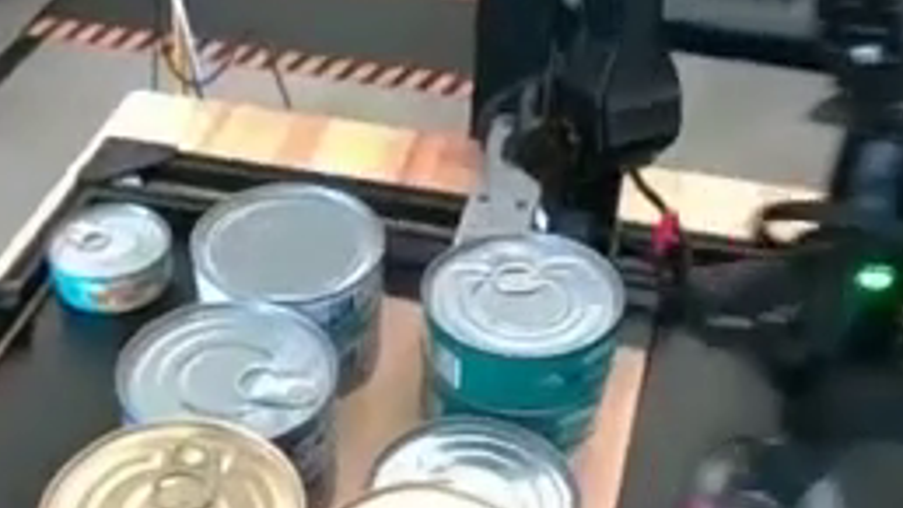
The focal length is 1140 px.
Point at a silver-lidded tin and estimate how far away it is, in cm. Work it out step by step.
Pixel: (285, 246)
Edge pixels: (216, 207), (381, 313)
Span in pixels = √((381 - 216)² + (313 - 207)²) = 196 px
Actual span ≈ 9.0 cm
Distance = focal length · actual span / span in pixels = 1140 · 9.0 / 196 = 52.3 cm
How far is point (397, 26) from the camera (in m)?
2.621
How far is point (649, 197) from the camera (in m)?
0.806
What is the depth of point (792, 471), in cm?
64.8
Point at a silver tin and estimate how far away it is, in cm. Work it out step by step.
Pixel: (113, 239)
Edge pixels: (50, 259), (169, 259)
Span in pixels = 169 - 50 = 119 px
Actual span ≈ 8.1 cm
Distance = focal length · actual span / span in pixels = 1140 · 8.1 / 119 = 77.6 cm
